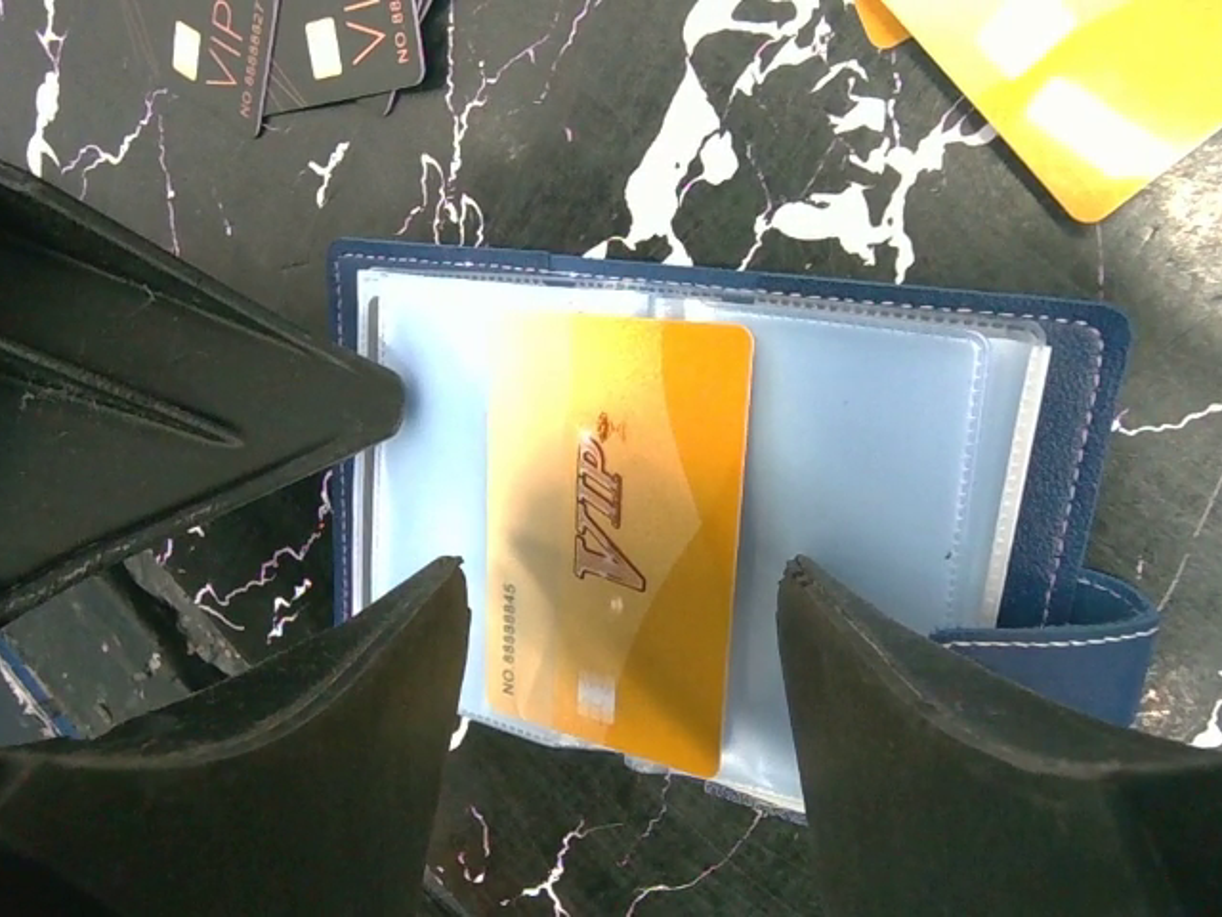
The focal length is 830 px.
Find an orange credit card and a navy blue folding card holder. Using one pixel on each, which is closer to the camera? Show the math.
Orange credit card: at (621, 390), depth ≈ 15.0 cm
Navy blue folding card holder: at (1066, 644), depth ≈ 12.2 cm
Comparison: 12.2 < 15.0
Answer: navy blue folding card holder
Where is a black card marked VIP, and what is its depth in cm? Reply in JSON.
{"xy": [346, 42], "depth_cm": 17.1}
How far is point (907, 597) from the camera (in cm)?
13.9
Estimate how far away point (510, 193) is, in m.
0.17
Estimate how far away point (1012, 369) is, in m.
0.12
